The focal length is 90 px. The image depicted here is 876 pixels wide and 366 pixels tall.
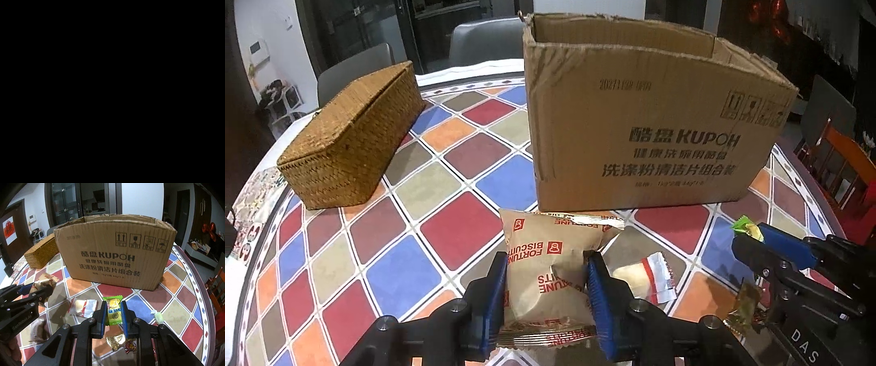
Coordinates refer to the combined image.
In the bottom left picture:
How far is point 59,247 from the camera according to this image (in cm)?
15.5

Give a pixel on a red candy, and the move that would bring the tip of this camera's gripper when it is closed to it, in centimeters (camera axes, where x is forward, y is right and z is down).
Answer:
(130,347), offset (-1.9, 2.6, 7.5)

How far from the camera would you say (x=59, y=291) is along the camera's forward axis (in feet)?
0.681

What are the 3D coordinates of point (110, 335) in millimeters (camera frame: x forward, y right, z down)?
(136, -6, 101)

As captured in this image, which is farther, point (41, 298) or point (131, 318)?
point (41, 298)

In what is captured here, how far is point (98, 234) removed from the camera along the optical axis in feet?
0.396

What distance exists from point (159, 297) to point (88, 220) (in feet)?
1.000

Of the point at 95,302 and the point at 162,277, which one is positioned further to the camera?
the point at 162,277

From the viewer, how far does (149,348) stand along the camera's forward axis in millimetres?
40

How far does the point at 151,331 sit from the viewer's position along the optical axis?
61 mm

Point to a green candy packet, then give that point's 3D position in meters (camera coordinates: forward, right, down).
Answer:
[113, 310], at (0.105, 0.000, 0.038)

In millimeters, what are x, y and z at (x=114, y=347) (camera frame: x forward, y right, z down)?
(114, 1, 115)

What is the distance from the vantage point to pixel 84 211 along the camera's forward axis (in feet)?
8.664

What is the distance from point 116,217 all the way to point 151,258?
173mm

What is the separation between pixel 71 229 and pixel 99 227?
5.4 centimetres

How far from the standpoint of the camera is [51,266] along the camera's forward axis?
293 mm

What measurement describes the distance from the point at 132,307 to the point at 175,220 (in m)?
3.557

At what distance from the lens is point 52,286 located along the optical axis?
12.8 centimetres

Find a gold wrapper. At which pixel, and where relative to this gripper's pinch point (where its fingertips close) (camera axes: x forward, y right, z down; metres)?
(116,341), offset (-0.009, 0.003, 0.067)

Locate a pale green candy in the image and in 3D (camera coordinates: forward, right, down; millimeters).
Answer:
(158,316), at (146, 89, 72)

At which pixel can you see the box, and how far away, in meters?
[114, 253], 0.143 meters

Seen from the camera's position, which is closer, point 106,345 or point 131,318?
point 131,318
